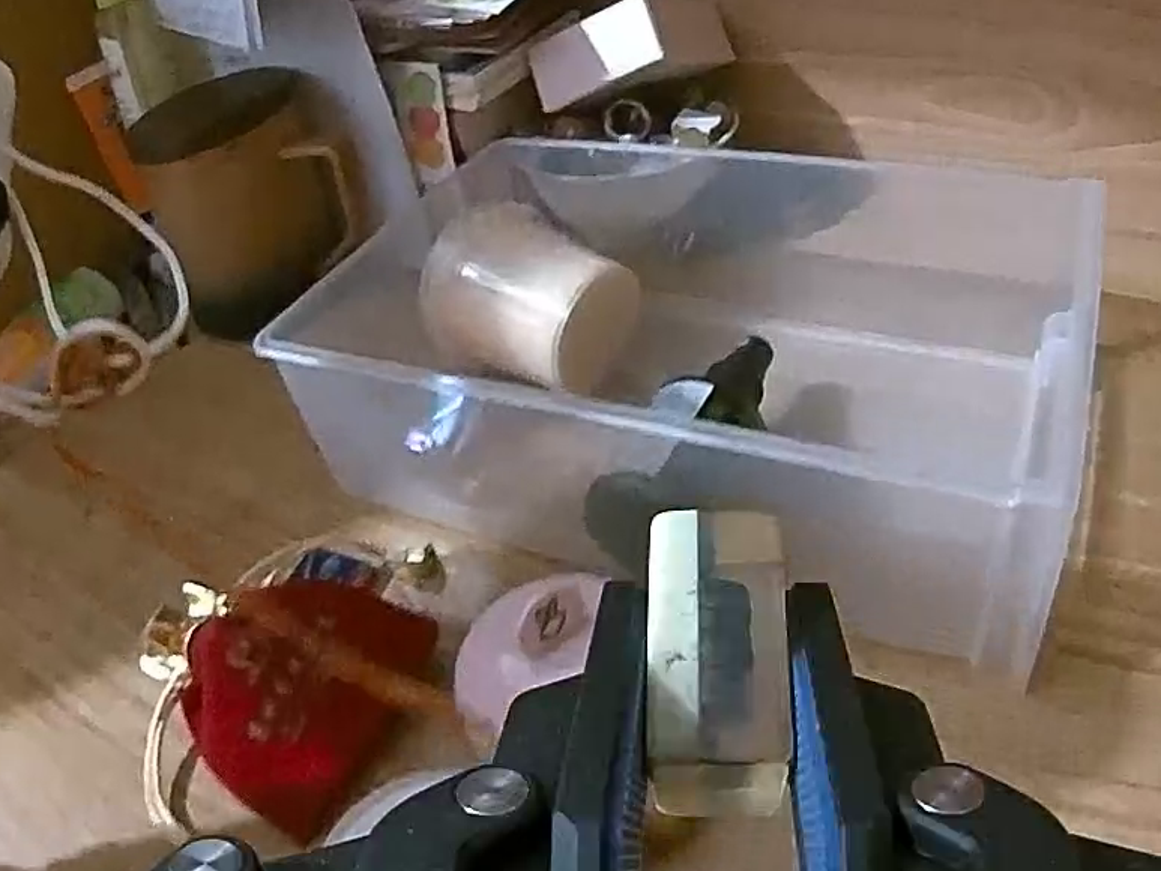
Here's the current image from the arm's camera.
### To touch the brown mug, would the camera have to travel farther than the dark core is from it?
Yes

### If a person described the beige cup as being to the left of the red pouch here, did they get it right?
No

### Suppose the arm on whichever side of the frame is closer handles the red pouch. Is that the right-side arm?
No

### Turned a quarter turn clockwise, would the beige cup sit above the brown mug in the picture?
No

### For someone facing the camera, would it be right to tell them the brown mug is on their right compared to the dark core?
Yes

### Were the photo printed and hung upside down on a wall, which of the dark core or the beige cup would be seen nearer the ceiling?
The dark core

